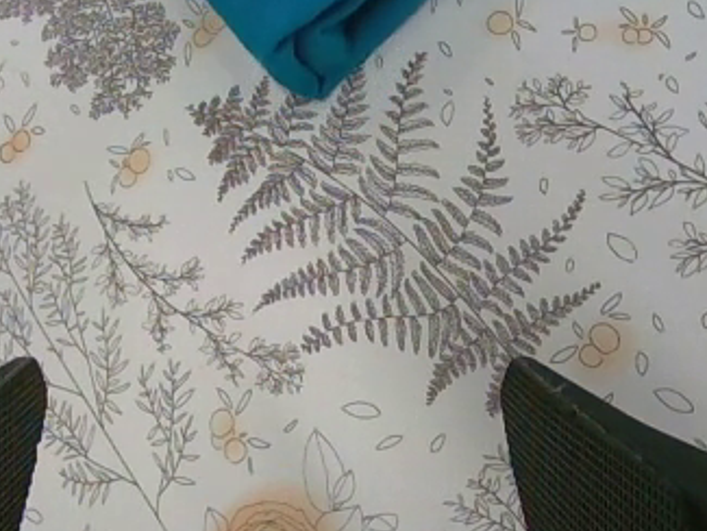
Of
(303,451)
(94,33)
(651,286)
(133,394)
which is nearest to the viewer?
(651,286)

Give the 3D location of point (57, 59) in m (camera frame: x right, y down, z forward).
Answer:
(-0.122, -0.085, 0.344)

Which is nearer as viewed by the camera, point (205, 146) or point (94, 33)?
point (205, 146)

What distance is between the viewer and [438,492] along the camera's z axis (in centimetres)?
25.7

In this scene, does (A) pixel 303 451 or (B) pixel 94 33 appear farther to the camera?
(B) pixel 94 33

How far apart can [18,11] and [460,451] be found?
260 millimetres

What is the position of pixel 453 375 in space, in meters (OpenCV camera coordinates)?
(0.030, 0.033, 0.263)

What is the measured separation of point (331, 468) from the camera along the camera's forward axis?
0.270 metres

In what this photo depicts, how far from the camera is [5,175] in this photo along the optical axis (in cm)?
34.1

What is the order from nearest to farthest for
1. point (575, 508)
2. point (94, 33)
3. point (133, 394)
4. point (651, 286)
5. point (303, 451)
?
point (575, 508) < point (651, 286) < point (303, 451) < point (133, 394) < point (94, 33)

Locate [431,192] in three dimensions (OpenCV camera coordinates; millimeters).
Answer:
(25, -23, 277)

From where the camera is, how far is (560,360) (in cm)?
25.4

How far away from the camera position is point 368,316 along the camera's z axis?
0.905 ft

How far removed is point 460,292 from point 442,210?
2.7 centimetres

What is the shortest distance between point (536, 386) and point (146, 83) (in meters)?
0.235

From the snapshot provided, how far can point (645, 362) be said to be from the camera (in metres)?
0.246

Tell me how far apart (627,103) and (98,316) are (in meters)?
0.195

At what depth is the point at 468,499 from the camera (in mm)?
254

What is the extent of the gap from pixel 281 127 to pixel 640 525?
8.87 inches

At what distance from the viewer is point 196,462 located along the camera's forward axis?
286 millimetres

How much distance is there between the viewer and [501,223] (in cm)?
26.7

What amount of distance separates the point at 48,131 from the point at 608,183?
215 mm
